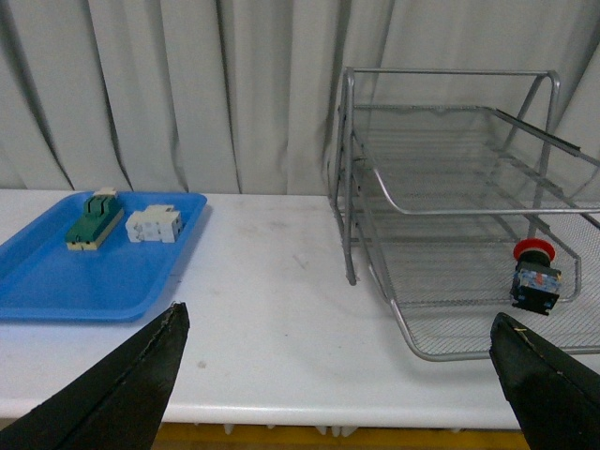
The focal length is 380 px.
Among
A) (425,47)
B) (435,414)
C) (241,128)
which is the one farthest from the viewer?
(241,128)

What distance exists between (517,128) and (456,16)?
0.709ft

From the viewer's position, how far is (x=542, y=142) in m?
0.585

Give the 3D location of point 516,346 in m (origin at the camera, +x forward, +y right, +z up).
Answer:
(0.088, 0.051, -0.027)

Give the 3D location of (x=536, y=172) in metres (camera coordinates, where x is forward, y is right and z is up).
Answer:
(0.547, 0.349, 0.085)

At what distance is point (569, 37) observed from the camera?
0.581 m

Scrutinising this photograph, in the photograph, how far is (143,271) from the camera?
1.736 ft

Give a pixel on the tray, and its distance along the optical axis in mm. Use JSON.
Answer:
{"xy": [56, 282], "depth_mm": 511}

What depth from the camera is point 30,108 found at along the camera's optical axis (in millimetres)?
646

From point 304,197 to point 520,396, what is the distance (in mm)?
685

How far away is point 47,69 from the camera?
23.64 inches

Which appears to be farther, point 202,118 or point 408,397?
point 202,118

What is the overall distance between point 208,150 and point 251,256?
228 mm

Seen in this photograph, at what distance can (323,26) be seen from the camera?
56.1cm

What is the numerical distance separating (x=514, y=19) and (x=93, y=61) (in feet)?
2.166

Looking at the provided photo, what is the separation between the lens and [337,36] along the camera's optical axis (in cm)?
58.6

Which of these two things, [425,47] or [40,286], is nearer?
[40,286]

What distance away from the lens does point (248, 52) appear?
1.915 ft
